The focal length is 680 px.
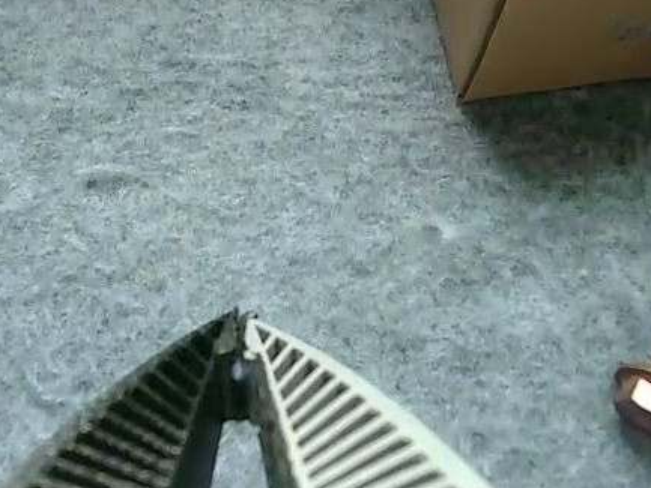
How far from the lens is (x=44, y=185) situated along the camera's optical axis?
0.616ft

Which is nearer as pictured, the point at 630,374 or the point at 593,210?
the point at 630,374

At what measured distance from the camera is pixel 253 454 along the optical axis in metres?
0.17

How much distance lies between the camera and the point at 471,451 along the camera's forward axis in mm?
165

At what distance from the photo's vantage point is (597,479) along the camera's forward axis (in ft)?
0.54

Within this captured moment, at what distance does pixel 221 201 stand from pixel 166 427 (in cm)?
9.6

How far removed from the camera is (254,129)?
0.19 meters

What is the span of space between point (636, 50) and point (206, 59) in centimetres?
11.7

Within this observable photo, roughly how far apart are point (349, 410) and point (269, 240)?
0.09 meters

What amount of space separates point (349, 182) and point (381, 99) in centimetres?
2.7

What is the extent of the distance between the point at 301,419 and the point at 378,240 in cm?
8.6

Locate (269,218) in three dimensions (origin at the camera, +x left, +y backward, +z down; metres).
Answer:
(0.015, -0.184, -0.007)

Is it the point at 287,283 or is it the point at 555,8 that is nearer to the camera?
the point at 555,8

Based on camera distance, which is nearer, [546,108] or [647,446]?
[647,446]

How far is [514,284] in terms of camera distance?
0.584 feet

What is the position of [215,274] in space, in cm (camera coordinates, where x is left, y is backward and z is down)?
(2.9, -17.9, 0.8)

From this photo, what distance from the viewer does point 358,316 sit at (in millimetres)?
175

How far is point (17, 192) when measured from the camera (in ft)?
0.61

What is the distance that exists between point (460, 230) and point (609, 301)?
1.58 inches

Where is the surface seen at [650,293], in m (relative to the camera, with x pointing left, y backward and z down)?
(-0.081, -0.177, 0.012)

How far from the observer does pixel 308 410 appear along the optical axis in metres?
0.10
